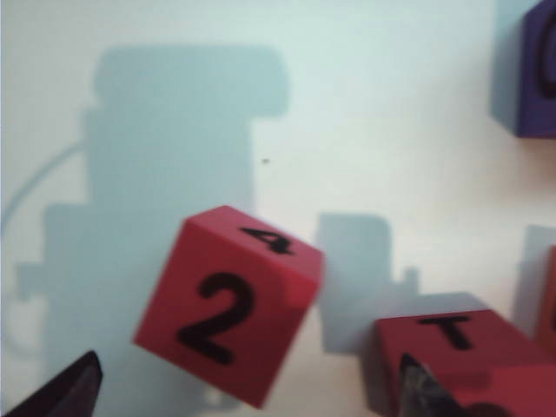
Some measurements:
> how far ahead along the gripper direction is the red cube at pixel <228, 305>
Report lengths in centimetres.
About 3.6 cm along the axis.
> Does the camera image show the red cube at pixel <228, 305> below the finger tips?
No.
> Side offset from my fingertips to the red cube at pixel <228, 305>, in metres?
Just about 0.011 m to the left.
